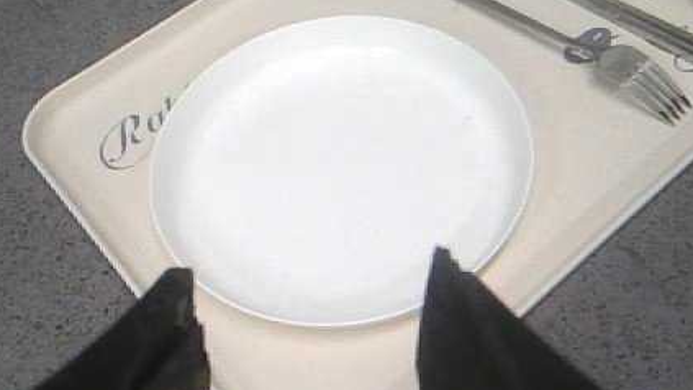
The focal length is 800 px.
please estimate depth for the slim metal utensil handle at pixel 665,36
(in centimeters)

42.3

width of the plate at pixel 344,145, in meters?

0.182

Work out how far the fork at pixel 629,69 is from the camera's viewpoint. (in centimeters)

40.9

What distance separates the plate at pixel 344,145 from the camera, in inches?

16.0

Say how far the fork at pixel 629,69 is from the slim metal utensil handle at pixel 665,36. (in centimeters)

3.3

